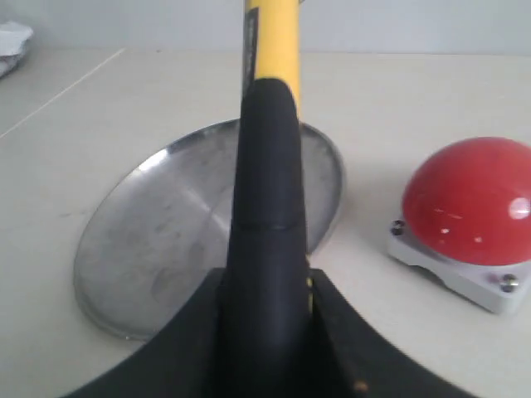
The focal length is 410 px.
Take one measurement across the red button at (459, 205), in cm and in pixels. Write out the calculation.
Real size: about 9.6 cm
Endpoints: (459, 141), (459, 293)
Size in the image = 293 - 141 = 152 px
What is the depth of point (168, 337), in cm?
8.0
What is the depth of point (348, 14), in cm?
49.8
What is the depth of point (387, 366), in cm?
7.0
